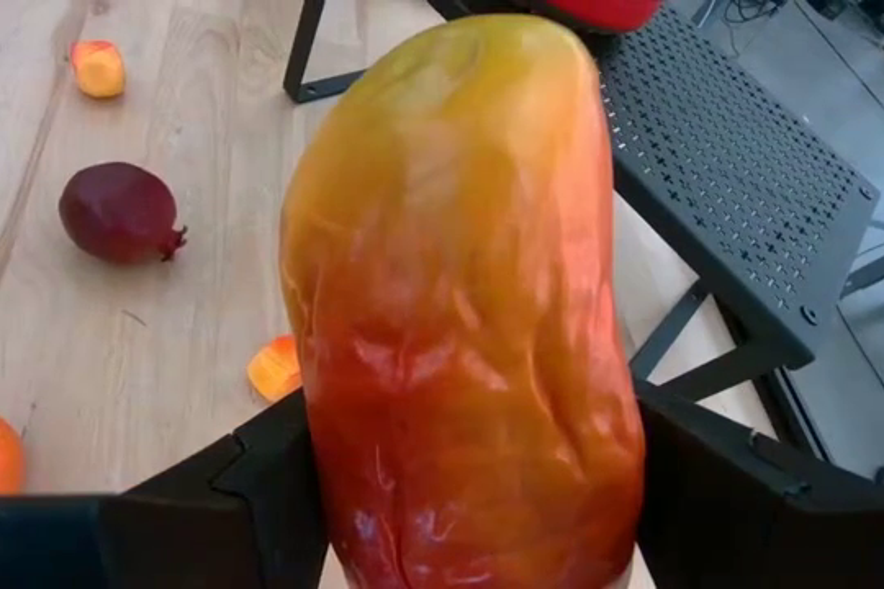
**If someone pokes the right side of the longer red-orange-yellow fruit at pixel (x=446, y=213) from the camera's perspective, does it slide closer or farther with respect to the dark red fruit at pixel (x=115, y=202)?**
Closer

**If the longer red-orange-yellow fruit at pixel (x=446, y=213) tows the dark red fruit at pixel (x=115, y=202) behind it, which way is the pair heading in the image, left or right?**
Right

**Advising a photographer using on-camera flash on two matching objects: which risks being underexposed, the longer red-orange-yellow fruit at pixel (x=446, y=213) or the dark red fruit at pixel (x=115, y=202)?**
The dark red fruit

